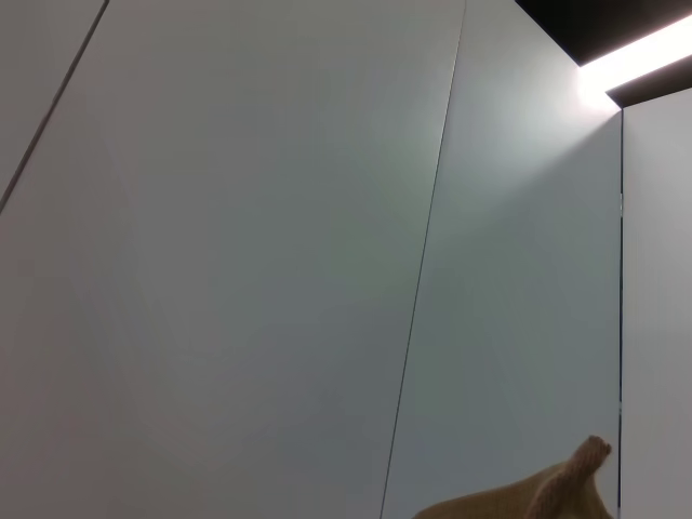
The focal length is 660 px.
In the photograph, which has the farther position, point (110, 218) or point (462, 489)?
point (462, 489)

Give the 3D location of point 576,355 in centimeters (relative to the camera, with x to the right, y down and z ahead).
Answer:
(31.5, 12.3, 87.8)

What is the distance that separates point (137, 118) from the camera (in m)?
0.537

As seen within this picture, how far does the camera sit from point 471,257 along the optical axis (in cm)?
79.1

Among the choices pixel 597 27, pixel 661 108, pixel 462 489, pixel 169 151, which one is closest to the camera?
pixel 169 151

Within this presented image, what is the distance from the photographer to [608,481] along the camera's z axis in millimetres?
857

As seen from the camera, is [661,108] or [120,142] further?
[661,108]

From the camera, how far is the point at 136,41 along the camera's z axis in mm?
550

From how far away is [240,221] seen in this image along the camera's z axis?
58.5cm

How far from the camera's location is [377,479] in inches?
24.71

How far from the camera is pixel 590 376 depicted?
0.887 metres

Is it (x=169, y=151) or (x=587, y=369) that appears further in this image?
(x=587, y=369)

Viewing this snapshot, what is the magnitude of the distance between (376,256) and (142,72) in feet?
0.943

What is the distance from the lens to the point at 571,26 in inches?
84.20

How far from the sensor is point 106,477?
469 millimetres

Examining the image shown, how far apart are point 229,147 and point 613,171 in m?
0.720

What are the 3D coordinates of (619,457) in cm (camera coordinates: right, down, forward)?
(37.1, 25.9, 88.1)

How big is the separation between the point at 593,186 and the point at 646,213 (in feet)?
0.295

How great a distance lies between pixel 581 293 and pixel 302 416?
1.668 feet

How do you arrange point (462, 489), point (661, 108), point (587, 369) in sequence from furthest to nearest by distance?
point (661, 108), point (587, 369), point (462, 489)

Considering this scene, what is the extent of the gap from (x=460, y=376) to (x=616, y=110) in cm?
63.6

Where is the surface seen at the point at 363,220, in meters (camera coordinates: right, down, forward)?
(0.026, -0.044, 0.685)

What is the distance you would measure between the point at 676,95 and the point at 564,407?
56.7cm
